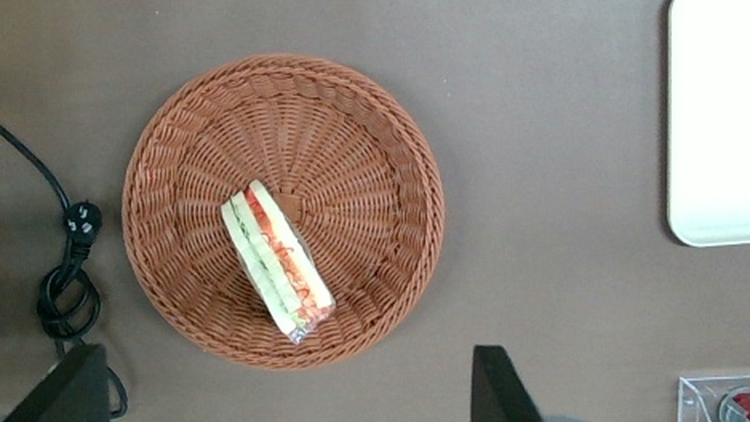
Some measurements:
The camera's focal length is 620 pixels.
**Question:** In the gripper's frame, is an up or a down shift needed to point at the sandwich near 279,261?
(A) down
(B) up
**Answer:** A

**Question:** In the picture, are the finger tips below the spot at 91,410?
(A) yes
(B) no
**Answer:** B

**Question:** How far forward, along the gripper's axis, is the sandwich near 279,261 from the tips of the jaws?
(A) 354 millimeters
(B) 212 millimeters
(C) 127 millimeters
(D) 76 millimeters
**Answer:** A

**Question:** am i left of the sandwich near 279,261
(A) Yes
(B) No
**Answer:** B

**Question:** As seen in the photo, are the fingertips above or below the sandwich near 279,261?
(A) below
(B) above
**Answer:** A

